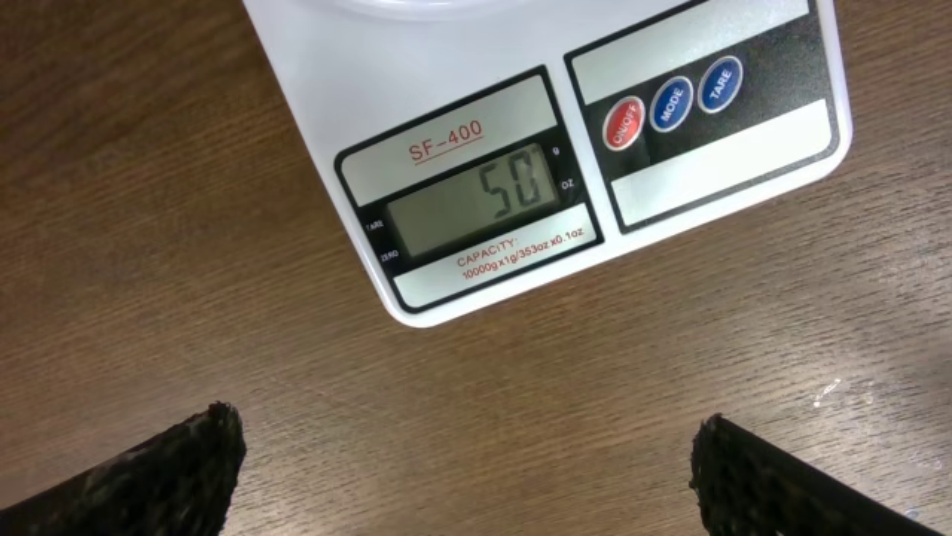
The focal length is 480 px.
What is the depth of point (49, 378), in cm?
18.7
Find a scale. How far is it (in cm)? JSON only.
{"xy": [537, 133], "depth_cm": 14.3}
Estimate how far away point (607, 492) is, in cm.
18.4
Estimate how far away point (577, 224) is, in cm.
15.1
